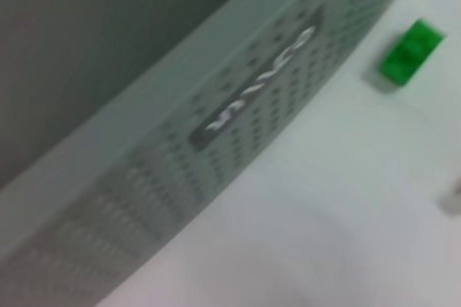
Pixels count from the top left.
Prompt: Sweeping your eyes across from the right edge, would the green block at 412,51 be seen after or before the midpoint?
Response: Before.

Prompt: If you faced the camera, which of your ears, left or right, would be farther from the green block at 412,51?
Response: Right.

